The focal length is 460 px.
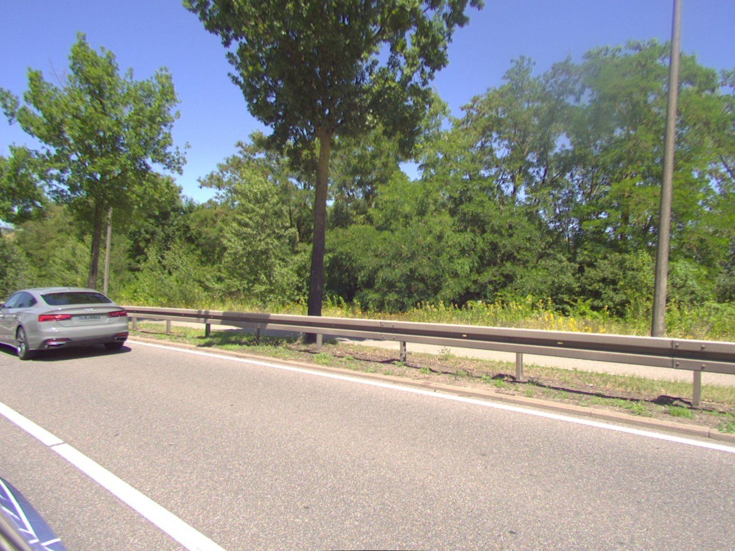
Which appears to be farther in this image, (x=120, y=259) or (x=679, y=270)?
(x=120, y=259)

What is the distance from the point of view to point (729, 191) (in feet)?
56.3

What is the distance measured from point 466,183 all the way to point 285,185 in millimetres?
12600

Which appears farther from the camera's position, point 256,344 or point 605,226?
point 605,226

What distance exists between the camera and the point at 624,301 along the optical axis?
51.7 feet

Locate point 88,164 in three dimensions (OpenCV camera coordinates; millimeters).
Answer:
(-9840, -3833, 16439)

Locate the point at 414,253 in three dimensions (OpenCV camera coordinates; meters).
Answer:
(1.92, -0.88, 18.64)

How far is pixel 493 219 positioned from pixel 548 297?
4.02 m

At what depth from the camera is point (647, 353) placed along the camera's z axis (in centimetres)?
483

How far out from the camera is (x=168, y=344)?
35.7 feet

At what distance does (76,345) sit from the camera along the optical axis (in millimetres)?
7952

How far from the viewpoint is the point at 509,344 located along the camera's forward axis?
5812mm

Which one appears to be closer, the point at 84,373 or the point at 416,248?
the point at 84,373

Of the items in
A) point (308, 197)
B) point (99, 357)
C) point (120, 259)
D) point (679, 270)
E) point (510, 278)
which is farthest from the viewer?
point (120, 259)

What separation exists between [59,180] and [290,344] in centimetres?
1317

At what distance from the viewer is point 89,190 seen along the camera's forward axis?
16.6 metres

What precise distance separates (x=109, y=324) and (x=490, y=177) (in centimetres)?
1709

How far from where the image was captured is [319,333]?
26.8 ft

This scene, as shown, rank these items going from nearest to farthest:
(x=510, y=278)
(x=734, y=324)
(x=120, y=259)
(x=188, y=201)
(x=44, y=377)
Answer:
(x=44, y=377)
(x=734, y=324)
(x=510, y=278)
(x=120, y=259)
(x=188, y=201)

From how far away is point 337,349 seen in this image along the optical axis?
931 centimetres

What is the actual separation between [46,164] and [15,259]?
2964 centimetres

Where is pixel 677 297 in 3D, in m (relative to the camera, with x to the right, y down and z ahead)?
(10.06, 0.70, 14.61)

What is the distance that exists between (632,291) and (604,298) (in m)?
2.81
